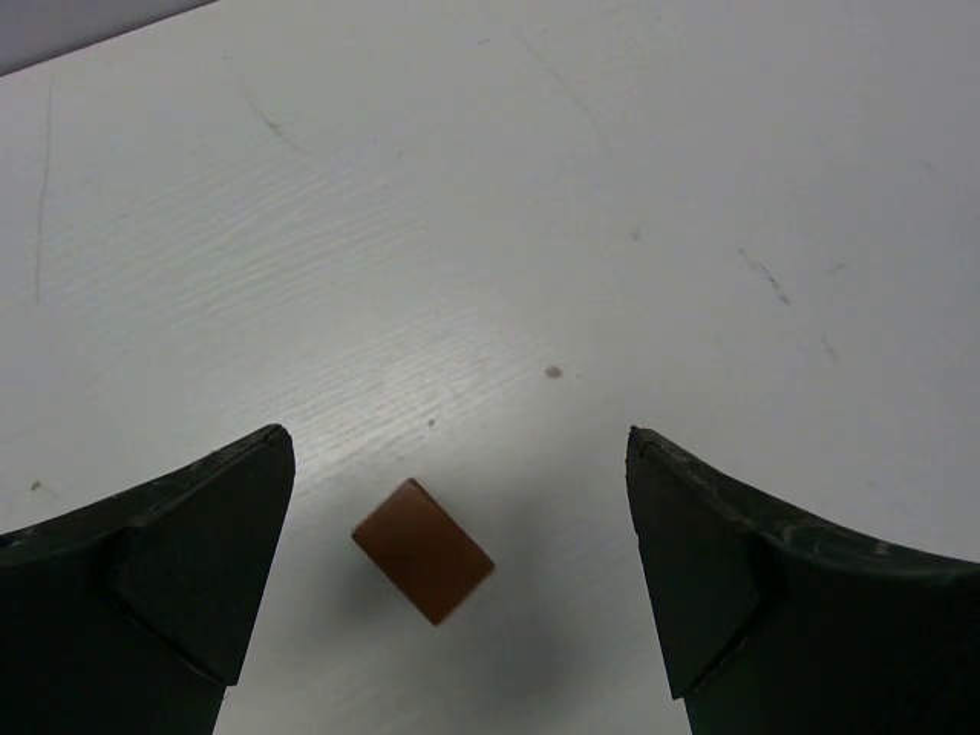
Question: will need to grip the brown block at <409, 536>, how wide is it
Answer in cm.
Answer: Around 3.0 cm

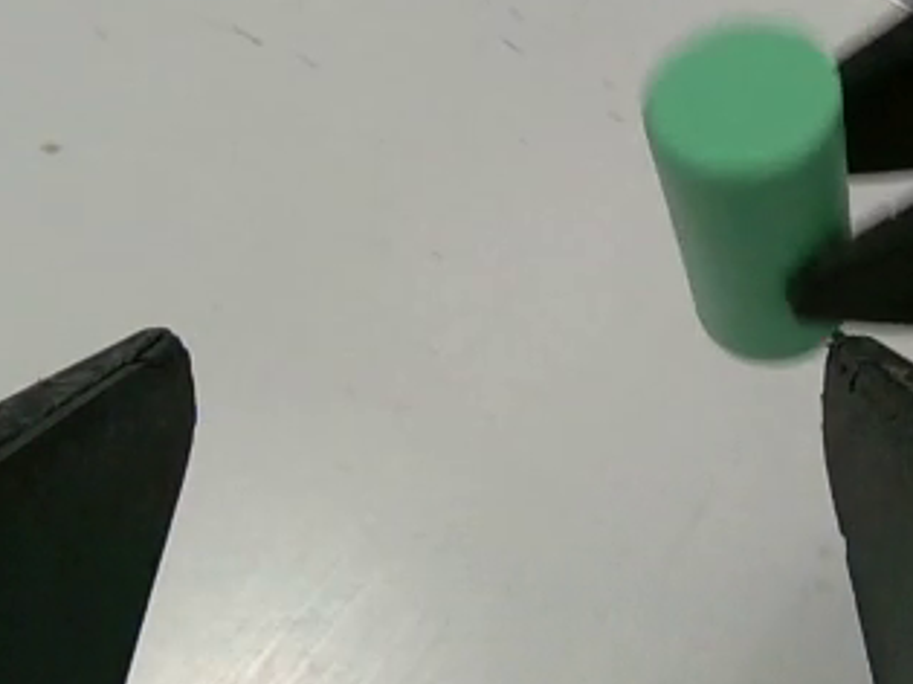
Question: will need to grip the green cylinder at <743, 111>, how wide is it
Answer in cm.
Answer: Around 2.6 cm

